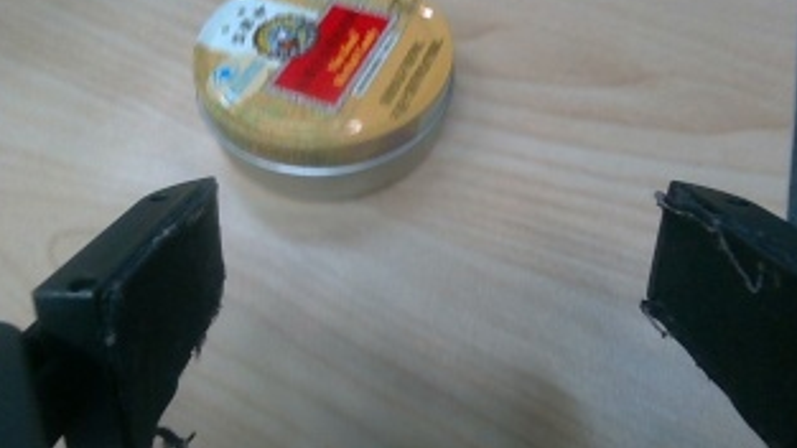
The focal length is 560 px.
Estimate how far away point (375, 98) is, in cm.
13.8
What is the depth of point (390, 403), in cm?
11.8
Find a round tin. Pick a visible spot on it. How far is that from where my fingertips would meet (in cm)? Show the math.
Where the fingertips would meet: at (424, 217), depth ≈ 11.2 cm
Round tin: at (324, 49), depth ≈ 14.8 cm
Ahead = object depth - fingertip depth = 14.8 - 11.2 = 3.6 cm
Right of the fingertips ≈ -2.4 cm
Down from the fingertips ≈ -4.3 cm
Distance = sqrt(ahead^2 + right^2 + down^2) = sqrt(3.6^2 + (-2.4)^2 + (-4.3)^2) = 6.1 cm
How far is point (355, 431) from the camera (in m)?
0.115
